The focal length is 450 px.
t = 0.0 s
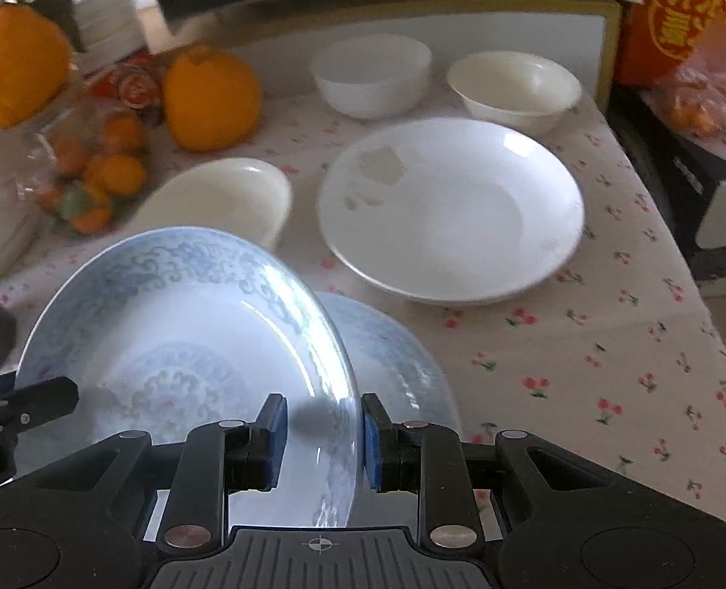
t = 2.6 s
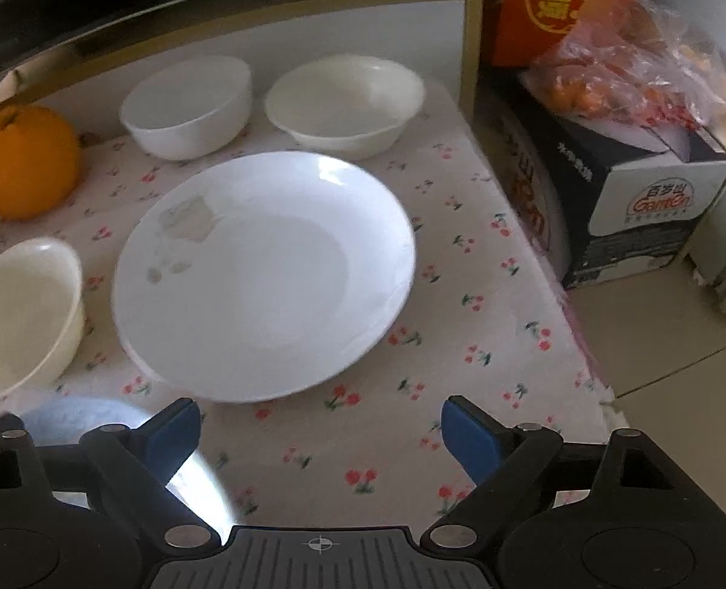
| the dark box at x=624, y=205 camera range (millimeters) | 493 |
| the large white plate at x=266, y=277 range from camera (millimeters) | 279 |
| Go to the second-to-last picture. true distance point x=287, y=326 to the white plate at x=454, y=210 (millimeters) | 200 |
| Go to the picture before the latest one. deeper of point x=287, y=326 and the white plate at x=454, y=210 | white plate at x=454, y=210 |
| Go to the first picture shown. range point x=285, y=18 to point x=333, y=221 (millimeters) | 269 |
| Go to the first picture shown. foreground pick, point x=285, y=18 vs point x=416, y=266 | point x=416, y=266 |
